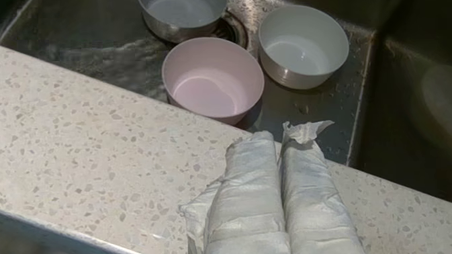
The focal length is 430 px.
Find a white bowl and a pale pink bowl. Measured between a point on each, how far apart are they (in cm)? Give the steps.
White bowl: at (301, 35), depth: about 60.9 cm
Pale pink bowl: at (212, 70), depth: about 55.8 cm
Difference across the image: about 13.8 cm
Depth difference = 60.9 - 55.8 = 5.1 cm
Straight-line distance = sqrt(difference across the image^2 + depth difference^2) = sqrt(13.8^2 + 5.1^2) = 14.7 cm
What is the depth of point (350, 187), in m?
0.26
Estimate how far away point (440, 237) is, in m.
0.26
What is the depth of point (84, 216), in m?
0.23
